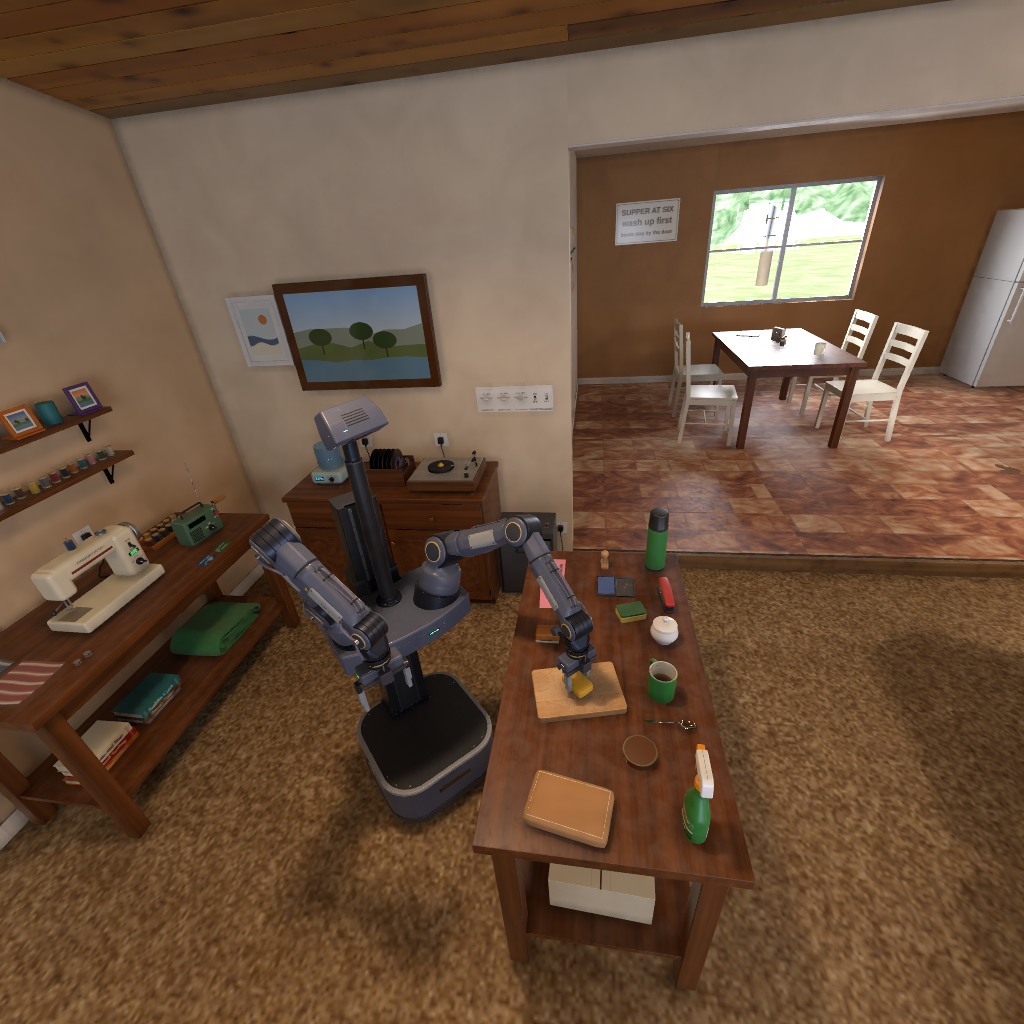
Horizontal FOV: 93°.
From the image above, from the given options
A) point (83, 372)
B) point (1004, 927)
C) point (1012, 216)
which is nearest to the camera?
point (1004, 927)

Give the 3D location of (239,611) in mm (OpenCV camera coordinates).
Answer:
(-1502, 549, 2672)

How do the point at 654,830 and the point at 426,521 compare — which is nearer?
the point at 654,830

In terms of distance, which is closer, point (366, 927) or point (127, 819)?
point (366, 927)

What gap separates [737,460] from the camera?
167.61 inches

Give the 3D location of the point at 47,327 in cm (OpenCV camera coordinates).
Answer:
(-200.2, -79.5, 208.9)

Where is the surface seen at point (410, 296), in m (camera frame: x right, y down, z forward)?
(-0.529, -1.123, 2.526)

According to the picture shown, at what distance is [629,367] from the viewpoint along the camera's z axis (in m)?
6.420

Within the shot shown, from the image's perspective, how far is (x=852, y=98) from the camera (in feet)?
6.325

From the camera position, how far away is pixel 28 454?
2.025 m

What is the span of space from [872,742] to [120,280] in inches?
161.16

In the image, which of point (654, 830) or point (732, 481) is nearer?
point (654, 830)

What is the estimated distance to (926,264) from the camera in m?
5.388

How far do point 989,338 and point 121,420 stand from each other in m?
7.623

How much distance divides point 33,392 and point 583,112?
2.614 metres

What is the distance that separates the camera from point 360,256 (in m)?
2.496

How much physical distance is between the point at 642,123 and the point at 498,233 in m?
0.748

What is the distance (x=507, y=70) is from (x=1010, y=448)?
486.6 cm

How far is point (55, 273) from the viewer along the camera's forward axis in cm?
211.8

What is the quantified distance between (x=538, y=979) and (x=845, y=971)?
92.2 centimetres

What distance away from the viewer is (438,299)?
2546mm

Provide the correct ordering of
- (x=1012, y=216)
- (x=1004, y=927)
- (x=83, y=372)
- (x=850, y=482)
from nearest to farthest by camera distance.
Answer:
(x=1004, y=927) < (x=83, y=372) < (x=850, y=482) < (x=1012, y=216)

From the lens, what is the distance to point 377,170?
2292 millimetres
